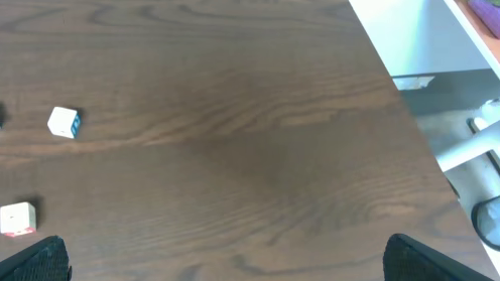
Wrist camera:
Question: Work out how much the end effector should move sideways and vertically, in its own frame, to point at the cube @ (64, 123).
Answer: You'd move 21.7 centimeters to the left and 9.2 centimeters down.

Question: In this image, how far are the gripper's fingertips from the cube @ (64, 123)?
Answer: 41.5 centimeters away.

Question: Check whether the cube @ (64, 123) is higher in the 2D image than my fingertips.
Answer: Yes.

